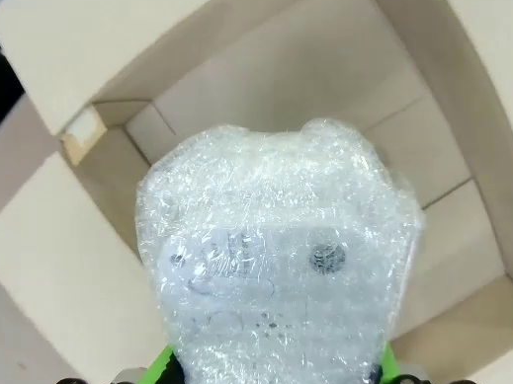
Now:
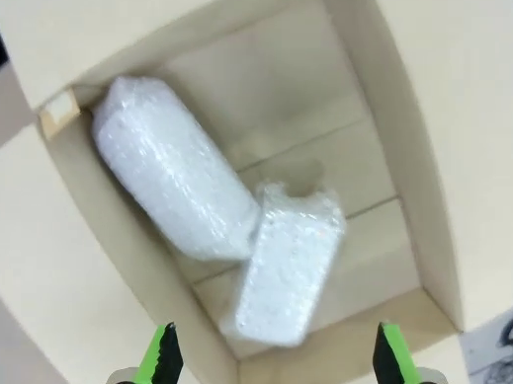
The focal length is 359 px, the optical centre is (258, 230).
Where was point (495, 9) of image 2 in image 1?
out of view
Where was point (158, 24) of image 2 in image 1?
[178, 16]
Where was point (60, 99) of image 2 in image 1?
[83, 118]
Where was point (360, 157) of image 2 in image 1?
[427, 139]
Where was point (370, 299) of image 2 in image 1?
[453, 295]
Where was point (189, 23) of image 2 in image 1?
[213, 11]
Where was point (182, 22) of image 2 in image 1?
[205, 10]
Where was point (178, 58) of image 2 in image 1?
[210, 58]
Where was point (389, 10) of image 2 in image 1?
out of view
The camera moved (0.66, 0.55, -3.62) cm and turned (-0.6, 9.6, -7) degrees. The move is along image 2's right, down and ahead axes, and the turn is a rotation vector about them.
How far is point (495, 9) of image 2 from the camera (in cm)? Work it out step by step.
Match in image 1: out of view, so can't triangulate
Depth by eye ≈ 19.0 cm
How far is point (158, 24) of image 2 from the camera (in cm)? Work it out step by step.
Match in image 1: (178, 16)
Lens distortion: too large to triangulate
Depth by eye ≈ 19.7 cm
